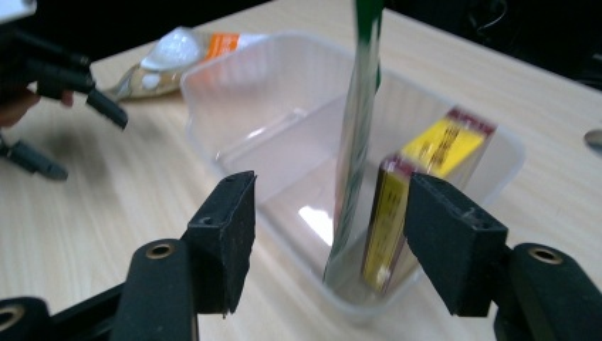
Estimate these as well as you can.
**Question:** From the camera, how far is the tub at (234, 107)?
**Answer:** 31 cm.

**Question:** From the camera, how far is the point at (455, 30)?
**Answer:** 122 cm.

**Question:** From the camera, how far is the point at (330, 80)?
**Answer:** 30 cm.

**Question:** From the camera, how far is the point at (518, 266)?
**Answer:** 6 cm.

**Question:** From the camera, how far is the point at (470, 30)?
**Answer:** 129 cm.

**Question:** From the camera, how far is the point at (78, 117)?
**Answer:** 38 cm.

